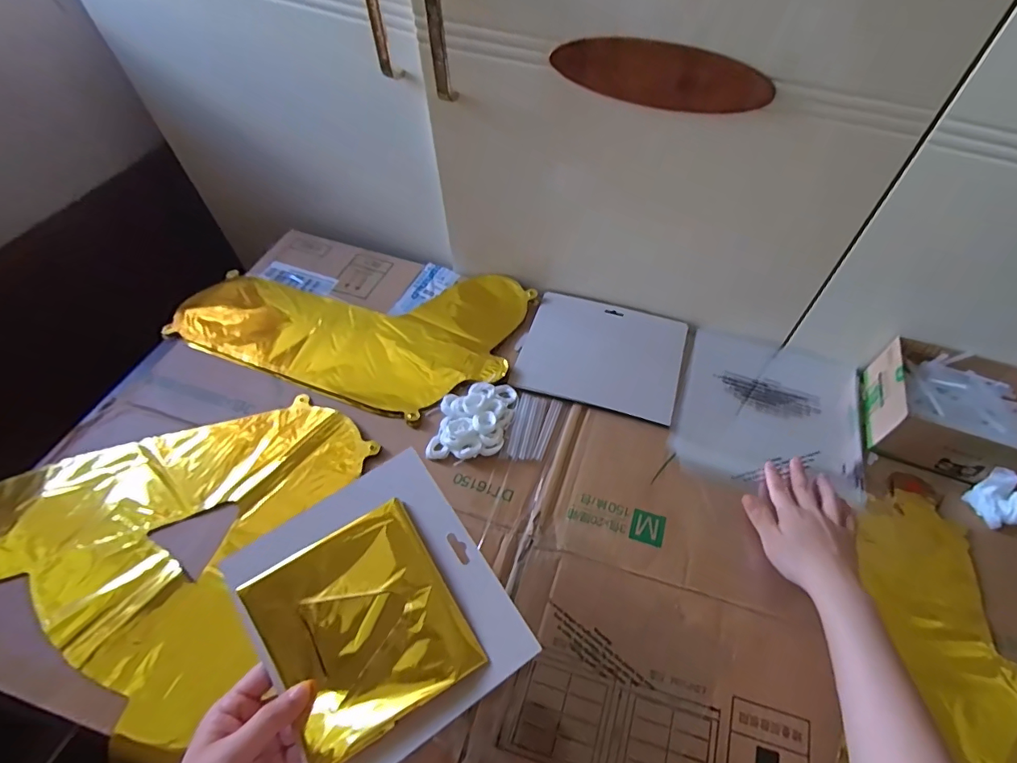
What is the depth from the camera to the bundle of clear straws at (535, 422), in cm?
53.8
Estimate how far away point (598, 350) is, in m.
0.59
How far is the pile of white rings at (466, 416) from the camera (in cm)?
52.7
